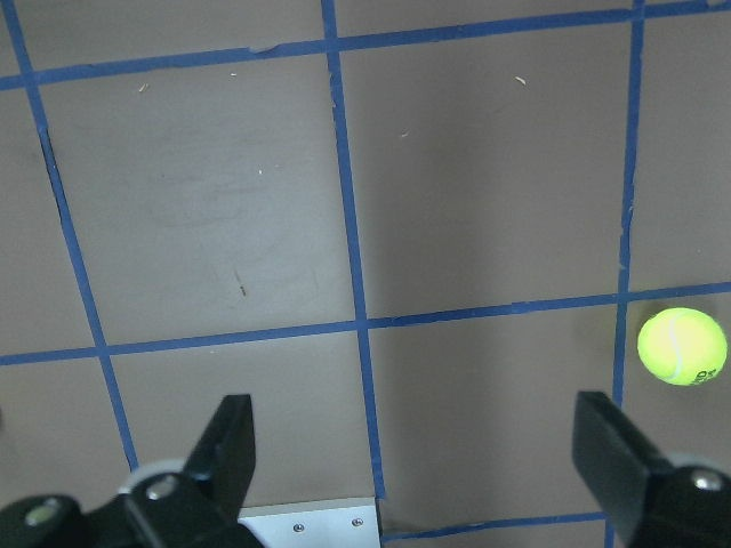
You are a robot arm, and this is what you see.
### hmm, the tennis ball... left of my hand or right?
I'd say right.

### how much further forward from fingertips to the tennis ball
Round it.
28 cm along the approach axis.

